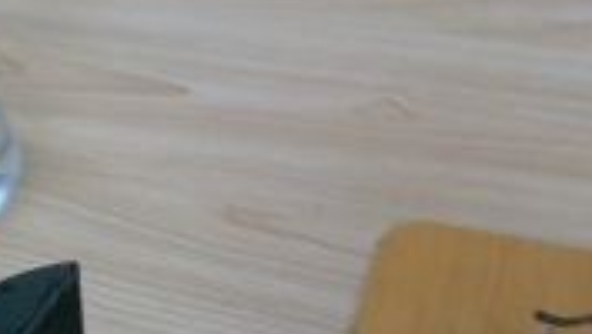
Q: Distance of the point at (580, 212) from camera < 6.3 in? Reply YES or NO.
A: NO
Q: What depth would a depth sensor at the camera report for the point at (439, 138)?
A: 9.7 in
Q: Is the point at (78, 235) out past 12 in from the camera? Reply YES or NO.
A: NO
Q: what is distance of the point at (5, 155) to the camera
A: 9.5 in
